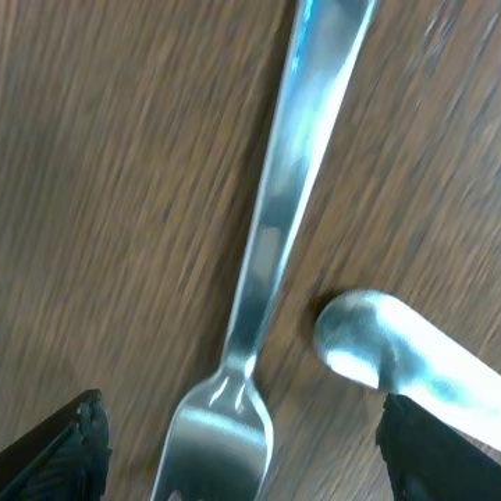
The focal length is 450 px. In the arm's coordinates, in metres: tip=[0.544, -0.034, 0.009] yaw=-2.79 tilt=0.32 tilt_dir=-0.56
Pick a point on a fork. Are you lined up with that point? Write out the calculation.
Fork: at (220, 437)
Where the gripper would land: (251, 388)
Gap right in the picture ≈ -0.007 m
Gap up in the picture ≈ -0.013 m
Picture right, in the arm's axes = (cos(yaw), sin(yaw)) = (cos(-2.79), sin(-2.79)) = (-0.939, -0.344)
Picture up, in the arm's axes = (-sin(yaw), cos(yaw)) = (0.344, -0.939)
Move = gap right × picture right + gap up × picture up = -0.007 × (-0.939, -0.344) + (-0.013) × (0.344, -0.939) = (0.002, 0.015) m
Goal = tip + move = (0.544, -0.034) + (0.002, 0.015) = (0.546, -0.019) m
Distance to move = √(0.002² + 0.015²) = 0.015 m
Lined up (within 0.02 m)? 0.015 < 0.02, so yes
